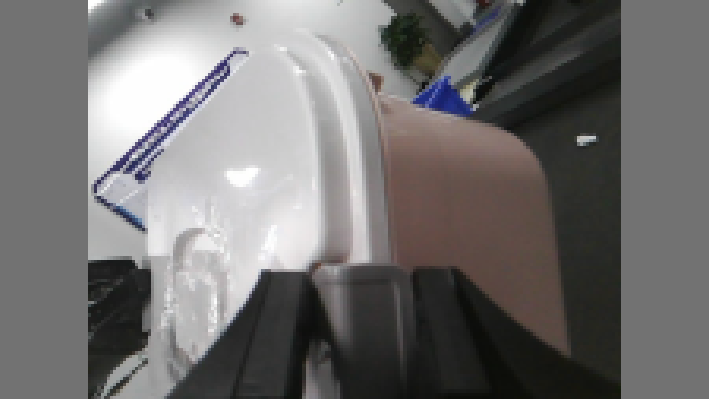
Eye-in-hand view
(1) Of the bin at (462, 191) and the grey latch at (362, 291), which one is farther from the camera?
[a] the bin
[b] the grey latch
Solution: [a] the bin
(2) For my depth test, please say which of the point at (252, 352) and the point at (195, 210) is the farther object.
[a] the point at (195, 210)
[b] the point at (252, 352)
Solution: [a] the point at (195, 210)
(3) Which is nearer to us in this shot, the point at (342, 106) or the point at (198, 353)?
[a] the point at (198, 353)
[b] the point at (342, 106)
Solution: [b] the point at (342, 106)
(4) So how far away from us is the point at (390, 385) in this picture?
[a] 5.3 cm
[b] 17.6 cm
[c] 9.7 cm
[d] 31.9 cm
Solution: [c] 9.7 cm
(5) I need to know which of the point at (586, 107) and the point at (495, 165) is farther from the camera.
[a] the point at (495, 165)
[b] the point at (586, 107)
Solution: [b] the point at (586, 107)
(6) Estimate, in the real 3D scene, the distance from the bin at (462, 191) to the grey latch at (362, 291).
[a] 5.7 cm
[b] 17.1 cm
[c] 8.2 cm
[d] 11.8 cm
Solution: [a] 5.7 cm
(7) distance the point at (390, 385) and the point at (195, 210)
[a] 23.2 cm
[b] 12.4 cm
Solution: [b] 12.4 cm
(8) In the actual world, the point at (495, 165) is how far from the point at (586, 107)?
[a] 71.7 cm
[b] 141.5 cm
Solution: [a] 71.7 cm
